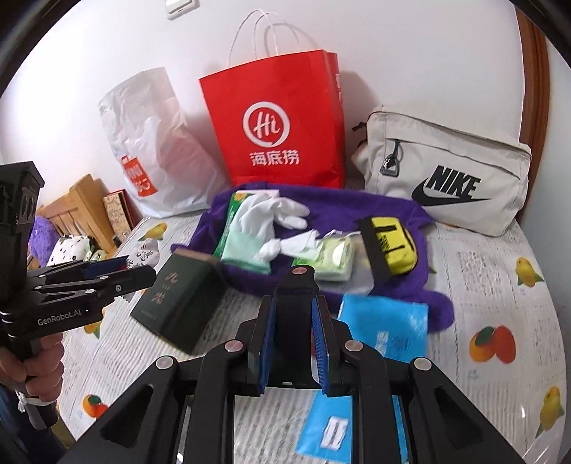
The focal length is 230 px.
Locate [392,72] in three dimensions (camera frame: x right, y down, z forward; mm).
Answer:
(209, -324, 335)

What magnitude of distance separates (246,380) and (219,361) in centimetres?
1.1

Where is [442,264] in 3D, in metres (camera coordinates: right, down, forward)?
(0.225, 0.044, 0.266)

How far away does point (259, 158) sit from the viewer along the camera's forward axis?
409 millimetres

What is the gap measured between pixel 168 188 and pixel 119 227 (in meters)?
0.58

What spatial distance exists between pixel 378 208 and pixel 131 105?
47.7 centimetres

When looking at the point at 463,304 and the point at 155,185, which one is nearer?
the point at 463,304

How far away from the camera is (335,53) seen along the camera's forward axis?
304 mm

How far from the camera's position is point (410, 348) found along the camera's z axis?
0.489ft

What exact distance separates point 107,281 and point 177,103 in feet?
1.26

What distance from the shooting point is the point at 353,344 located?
7.3 cm

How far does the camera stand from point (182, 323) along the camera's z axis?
0.22 meters

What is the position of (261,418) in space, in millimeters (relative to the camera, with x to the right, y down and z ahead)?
(-26, 186, 170)

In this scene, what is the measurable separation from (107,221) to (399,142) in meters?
1.06

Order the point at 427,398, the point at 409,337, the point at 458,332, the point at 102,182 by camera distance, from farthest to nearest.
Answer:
the point at 102,182, the point at 458,332, the point at 409,337, the point at 427,398

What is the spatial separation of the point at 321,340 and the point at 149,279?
146mm

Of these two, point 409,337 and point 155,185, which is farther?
point 155,185

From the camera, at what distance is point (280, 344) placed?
10.7 centimetres

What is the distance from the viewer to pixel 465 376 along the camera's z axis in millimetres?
148

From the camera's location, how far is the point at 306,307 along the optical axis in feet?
0.39

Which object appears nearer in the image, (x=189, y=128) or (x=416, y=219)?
(x=416, y=219)

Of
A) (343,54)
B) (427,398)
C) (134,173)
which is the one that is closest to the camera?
(427,398)

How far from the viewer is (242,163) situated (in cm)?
42.9
